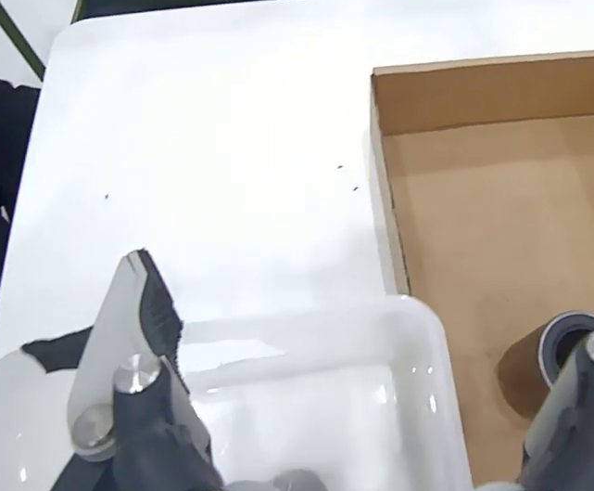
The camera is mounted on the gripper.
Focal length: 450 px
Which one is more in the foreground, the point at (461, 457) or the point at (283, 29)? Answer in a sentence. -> That would be the point at (461, 457).
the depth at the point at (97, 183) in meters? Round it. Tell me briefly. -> 0.37 m from the camera.
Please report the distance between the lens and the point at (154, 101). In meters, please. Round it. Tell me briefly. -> Somewhere near 0.40 m.
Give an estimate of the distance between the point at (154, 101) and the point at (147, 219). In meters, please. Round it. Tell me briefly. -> Roughly 0.11 m in a straight line.
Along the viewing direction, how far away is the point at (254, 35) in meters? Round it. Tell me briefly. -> Estimated at 0.41 m.
